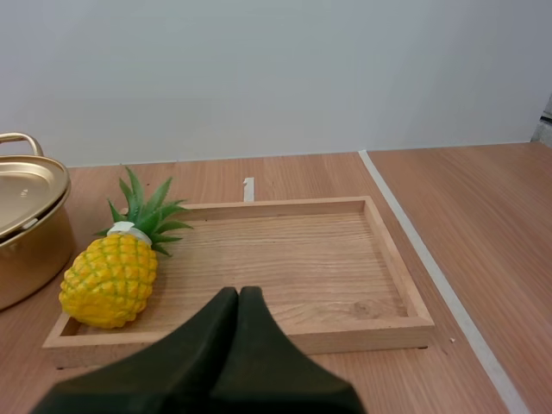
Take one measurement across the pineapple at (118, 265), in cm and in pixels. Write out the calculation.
Physical span: about 13.6 cm
Opposite edges: (85, 322), (170, 178)
Span in the image = sqrt((170 - 85)^2 + (322 - 178)^2) = 167 px
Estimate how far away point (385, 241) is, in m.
0.294
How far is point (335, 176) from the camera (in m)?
0.431
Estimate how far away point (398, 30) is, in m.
0.398
